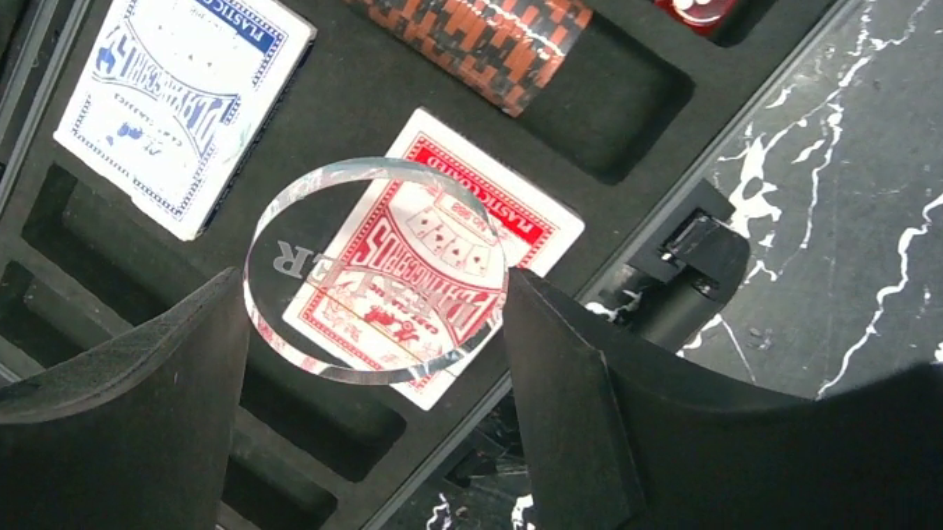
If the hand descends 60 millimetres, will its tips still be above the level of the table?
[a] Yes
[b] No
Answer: a
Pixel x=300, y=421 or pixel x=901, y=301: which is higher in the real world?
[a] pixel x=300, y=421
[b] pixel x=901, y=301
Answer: a
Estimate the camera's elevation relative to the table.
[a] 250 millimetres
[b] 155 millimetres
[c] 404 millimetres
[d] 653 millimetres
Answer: a
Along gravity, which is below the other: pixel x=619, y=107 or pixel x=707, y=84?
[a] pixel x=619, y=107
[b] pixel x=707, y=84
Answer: a
